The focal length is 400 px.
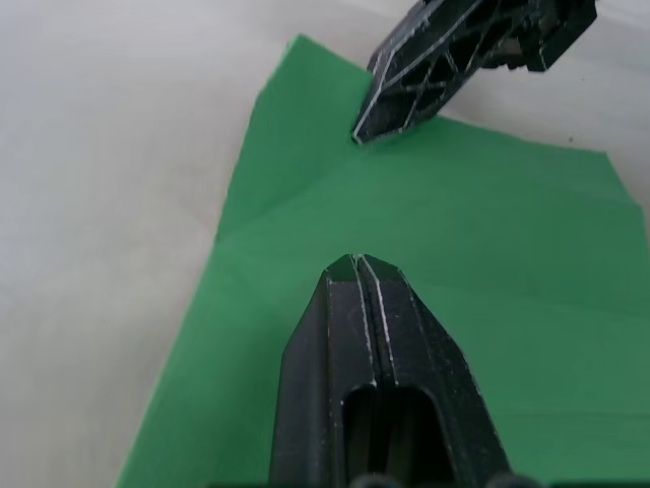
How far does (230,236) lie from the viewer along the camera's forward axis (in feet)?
0.338

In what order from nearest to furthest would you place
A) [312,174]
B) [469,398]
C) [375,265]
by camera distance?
[469,398], [375,265], [312,174]

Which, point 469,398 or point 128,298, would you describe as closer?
point 469,398

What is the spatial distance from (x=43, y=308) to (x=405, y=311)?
0.262ft

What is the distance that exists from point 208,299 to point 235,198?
0.035 m

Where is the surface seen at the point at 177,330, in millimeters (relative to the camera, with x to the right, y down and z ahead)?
(-33, 19, 88)

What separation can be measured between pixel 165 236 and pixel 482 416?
0.292 feet

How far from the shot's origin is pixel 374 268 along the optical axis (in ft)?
0.256

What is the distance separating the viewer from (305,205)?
0.382 feet

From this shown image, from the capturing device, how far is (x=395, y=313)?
0.067 metres

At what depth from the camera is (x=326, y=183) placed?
121mm

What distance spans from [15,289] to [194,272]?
0.124ft

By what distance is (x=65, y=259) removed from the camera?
9.7 centimetres

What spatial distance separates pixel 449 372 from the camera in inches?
2.37

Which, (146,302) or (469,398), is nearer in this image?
(469,398)

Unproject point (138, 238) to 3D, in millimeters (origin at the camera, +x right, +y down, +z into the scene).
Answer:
(-51, -1, 109)

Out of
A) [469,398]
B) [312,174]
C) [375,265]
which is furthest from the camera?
[312,174]

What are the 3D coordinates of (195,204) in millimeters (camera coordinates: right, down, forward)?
(-35, -10, 107)

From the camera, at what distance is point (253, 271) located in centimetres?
9.8

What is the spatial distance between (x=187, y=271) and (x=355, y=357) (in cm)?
5.7

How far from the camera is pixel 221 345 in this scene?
0.083 metres
